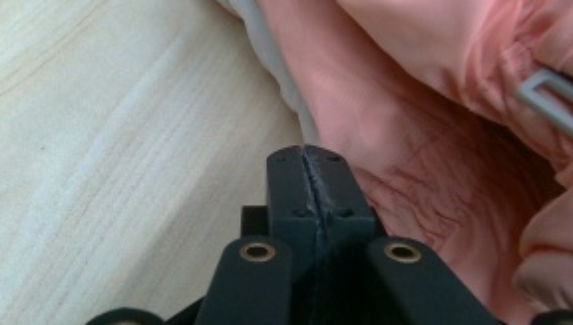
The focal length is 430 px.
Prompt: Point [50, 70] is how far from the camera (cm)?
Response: The depth is 13.6 cm.

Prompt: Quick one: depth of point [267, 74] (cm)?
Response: 15.1 cm, roughly.

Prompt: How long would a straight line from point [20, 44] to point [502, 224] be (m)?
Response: 0.161 m

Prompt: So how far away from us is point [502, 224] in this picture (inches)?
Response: It's about 5.1 in away.

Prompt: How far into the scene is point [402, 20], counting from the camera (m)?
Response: Point [402, 20] sits about 0.107 m away.

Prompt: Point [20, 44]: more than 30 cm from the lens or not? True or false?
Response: false

